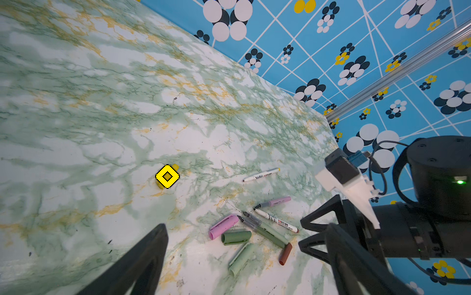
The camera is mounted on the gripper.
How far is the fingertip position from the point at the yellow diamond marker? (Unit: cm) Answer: That's about 20.1 centimeters.
